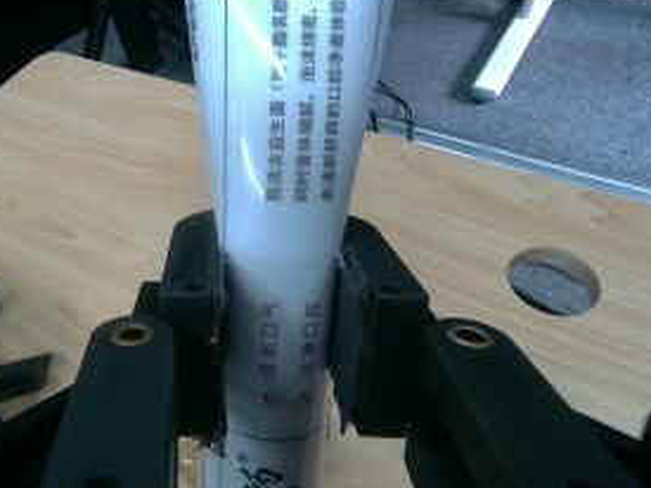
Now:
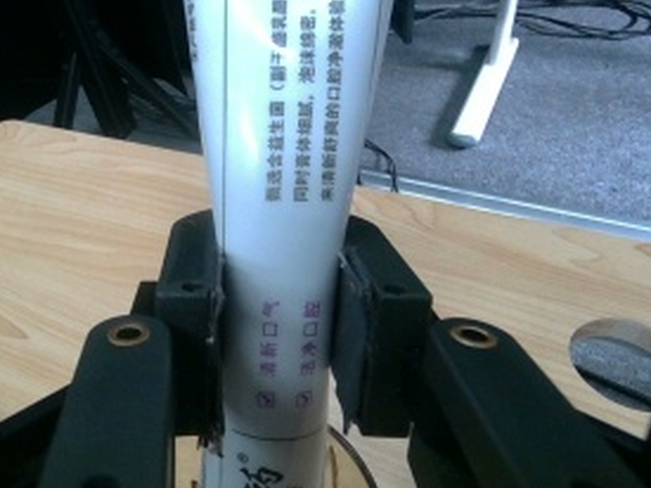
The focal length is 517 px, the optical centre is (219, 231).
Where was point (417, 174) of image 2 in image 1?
[433, 125]
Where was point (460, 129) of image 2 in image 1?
[482, 82]
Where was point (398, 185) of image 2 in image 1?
[414, 135]
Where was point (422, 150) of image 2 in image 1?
[441, 101]
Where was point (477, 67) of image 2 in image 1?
[508, 20]
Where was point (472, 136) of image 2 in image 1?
[493, 90]
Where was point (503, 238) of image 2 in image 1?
[473, 179]
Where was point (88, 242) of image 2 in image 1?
[126, 164]
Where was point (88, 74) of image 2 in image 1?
[119, 7]
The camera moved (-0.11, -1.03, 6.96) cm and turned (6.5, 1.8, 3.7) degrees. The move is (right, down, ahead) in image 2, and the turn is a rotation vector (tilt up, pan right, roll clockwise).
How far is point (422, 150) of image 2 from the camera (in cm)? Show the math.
In image 1: (441, 101)
Lens distortion: small
Without the rotation = (441, 101) rotated by (-6.5, -1.8, -3.7) degrees = (411, 150)
Disparity in x = 411 - 422 = -11 px
Pixels from centre = 411 - 219 = 192 px
Depth = (focal length * move right - pixels from centre * move ahead) / disparity = (517 * (-0.11) - 192 * 6.96) / (-11) = (-56.87 - 1336.32) / (-11) = -1393.19 / (-11) = 126.7 cm
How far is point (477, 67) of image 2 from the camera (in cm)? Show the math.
In image 1: (508, 20)
Lens distortion: small
Without the rotation = (508, 20) rotated by (-6.5, -1.8, -3.7) degrees = (465, 72)
Disparity in x = 465 - 477 = -12 px
Pixels from centre = 465 - 219 = 246 px
Depth = (focal length * move right - pixels from centre * move ahead) / disparity = (517 * (-0.11) - 246 * 6.96) / (-12) = (-56.87 - 1712.16) / (-12) = -1769.03 / (-12) = 147.4 cm
